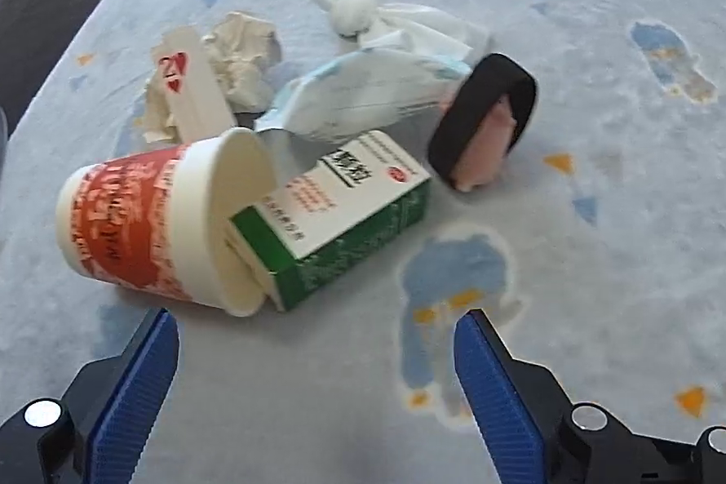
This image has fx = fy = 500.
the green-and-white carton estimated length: 8 cm.
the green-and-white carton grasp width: 4 cm.
